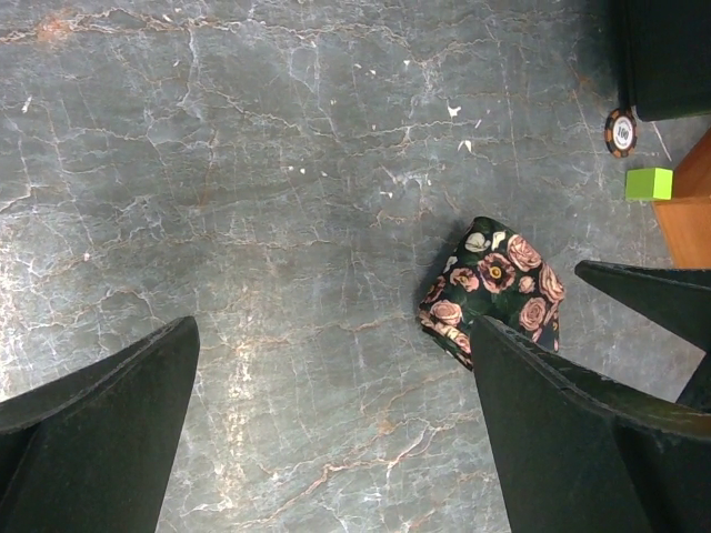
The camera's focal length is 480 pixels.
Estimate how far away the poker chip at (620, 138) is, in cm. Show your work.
Real size ≈ 3.9 cm
Opposite edges: (620, 109), (620, 157)
Size in the image = 157 − 109 = 48 px
Distance from the camera = focal length × real size ÷ size in the image = 480 × 3.9 ÷ 48 = 39.0 cm
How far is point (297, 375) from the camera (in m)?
0.285
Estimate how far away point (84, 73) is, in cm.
22.4
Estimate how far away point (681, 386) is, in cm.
47.5
